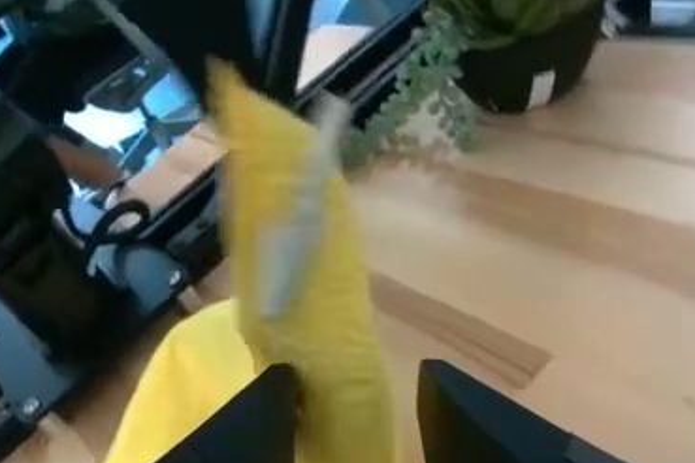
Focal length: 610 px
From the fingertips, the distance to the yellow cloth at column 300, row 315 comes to 1.7 cm.
